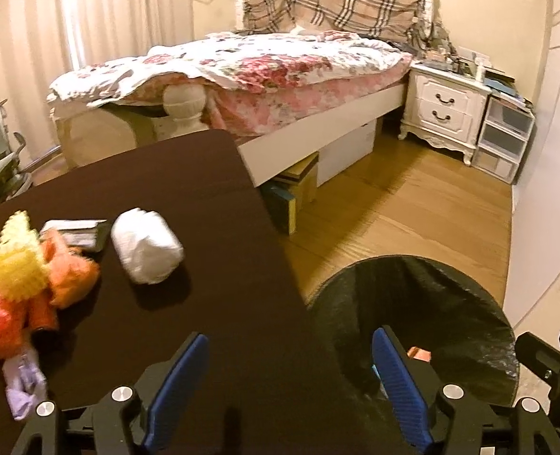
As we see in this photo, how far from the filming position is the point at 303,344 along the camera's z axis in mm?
145

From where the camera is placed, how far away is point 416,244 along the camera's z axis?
1.036 meters

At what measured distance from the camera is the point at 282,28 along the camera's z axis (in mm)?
2131

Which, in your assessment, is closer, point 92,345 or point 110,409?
point 110,409

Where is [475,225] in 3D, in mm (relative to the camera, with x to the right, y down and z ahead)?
(893, -35, 1116)

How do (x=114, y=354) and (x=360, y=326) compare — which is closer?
(x=114, y=354)

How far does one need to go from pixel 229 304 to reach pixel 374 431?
0.670 ft

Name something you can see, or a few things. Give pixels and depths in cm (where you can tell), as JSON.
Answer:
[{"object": "bed", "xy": [286, 64], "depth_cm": 74.5}, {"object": "purple scrap", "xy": [24, 381]}, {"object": "white wad", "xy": [148, 245], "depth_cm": 16.1}, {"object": "white nightstand", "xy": [447, 103], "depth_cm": 144.1}, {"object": "yellow foam net", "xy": [19, 264]}, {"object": "dark table", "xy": [190, 188], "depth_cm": 26.9}]

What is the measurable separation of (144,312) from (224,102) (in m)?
0.579

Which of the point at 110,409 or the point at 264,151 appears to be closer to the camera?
the point at 110,409

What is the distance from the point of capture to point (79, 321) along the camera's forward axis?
0.158 meters

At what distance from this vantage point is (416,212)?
118.8cm

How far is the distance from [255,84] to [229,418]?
0.711 metres

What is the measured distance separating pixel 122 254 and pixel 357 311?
275 mm

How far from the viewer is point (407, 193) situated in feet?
4.249

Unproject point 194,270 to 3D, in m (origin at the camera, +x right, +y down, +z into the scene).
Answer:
(-0.058, 0.028, 0.189)

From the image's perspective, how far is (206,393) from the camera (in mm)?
125

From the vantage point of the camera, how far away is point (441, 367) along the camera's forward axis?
0.990ft
